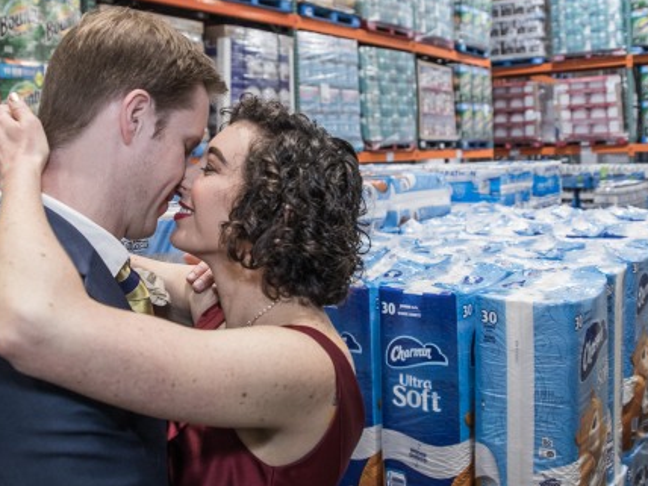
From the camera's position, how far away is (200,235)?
149 cm

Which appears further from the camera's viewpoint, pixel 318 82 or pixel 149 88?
pixel 318 82

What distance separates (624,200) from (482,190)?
2.19 meters

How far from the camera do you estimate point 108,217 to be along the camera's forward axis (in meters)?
1.36

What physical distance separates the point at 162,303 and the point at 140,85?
68 centimetres

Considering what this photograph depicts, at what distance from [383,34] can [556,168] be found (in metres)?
2.48

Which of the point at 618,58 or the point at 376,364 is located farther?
the point at 618,58

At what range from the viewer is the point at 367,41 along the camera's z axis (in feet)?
25.5

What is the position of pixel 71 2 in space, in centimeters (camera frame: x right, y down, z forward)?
(-171, -163, 453)

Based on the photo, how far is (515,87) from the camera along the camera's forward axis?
12.5m

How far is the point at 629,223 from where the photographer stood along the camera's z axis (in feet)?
11.3

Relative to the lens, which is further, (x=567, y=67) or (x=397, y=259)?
(x=567, y=67)

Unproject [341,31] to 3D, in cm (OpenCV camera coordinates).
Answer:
(18, -224, 722)

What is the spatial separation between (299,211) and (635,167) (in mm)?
8178

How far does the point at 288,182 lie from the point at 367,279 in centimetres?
91

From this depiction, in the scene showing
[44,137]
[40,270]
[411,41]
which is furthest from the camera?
[411,41]

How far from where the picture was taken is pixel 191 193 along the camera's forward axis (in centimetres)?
151

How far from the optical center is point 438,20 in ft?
29.2

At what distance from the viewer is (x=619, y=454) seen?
247 centimetres

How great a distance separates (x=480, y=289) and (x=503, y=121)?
11.2 m

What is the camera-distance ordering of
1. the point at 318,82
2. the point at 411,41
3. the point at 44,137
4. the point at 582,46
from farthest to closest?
the point at 582,46, the point at 411,41, the point at 318,82, the point at 44,137

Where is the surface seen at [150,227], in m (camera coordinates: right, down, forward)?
(-0.37, -0.03, 1.46)

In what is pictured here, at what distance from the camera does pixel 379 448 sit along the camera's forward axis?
2.23 metres
